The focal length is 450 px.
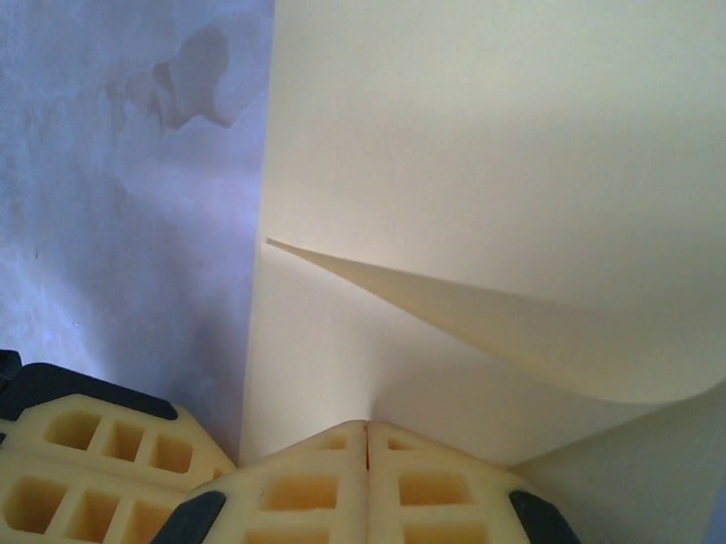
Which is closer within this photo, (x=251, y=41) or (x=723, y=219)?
(x=723, y=219)

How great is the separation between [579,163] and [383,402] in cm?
5.8

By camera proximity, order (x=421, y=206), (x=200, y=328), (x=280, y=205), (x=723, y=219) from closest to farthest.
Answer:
1. (x=723, y=219)
2. (x=421, y=206)
3. (x=280, y=205)
4. (x=200, y=328)

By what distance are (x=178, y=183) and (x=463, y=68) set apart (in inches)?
3.76

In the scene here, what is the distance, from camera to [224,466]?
0.387 ft

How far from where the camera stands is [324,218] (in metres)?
0.100

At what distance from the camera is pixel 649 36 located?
0.061 meters

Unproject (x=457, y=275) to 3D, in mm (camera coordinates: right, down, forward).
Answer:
(17, 0, 81)

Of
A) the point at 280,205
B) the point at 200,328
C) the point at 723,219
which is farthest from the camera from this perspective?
the point at 200,328

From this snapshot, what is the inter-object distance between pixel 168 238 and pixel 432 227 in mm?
96

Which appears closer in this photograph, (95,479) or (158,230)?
(95,479)

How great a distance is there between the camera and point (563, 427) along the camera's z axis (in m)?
0.071

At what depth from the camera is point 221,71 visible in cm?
12.0

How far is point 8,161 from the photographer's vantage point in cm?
24.4

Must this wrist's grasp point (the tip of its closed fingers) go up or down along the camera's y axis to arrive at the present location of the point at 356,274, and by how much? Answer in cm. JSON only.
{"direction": "up", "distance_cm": 3.6}

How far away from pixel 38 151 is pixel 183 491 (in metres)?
0.194

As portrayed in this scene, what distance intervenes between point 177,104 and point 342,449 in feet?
0.370

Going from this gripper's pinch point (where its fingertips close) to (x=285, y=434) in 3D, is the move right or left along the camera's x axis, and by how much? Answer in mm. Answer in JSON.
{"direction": "left", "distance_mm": 20}

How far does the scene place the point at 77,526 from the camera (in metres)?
0.092

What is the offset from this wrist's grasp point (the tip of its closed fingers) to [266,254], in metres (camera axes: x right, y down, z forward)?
(-0.025, -0.041, 0.020)

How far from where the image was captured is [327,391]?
0.103 m

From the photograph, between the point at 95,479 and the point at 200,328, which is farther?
the point at 200,328

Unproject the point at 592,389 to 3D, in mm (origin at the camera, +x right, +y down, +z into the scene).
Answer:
(35, 17, 68)

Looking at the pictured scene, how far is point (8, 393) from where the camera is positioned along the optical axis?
103 millimetres

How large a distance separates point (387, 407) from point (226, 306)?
0.189ft

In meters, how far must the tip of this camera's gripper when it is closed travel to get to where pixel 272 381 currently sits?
0.033

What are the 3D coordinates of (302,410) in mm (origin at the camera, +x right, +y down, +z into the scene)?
(-15, 33, 109)
